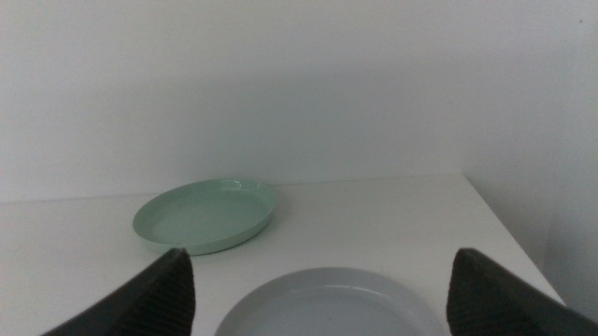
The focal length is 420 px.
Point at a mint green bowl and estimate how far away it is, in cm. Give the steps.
Pixel: (212, 213)
Opposite edges: (137, 234), (274, 199)
Apparent size = √((274 − 137)² + (234 − 199)²) = 141 px
True size ≈ 18.0 cm
Distance = focal length × true size ÷ apparent size = 420 × 18.0 ÷ 141 = 53.6 cm
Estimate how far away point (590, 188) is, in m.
0.557
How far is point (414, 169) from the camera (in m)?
0.643
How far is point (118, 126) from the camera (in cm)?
62.4
